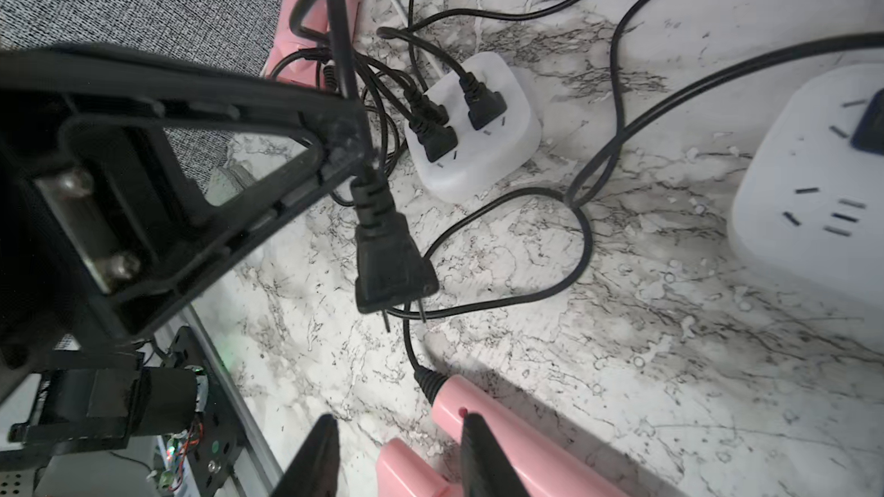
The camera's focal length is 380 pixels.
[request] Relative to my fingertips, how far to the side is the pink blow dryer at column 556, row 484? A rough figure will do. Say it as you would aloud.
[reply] seventy-seven millimetres to the right
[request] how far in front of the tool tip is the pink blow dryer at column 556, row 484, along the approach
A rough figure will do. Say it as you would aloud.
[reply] fifty-two millimetres
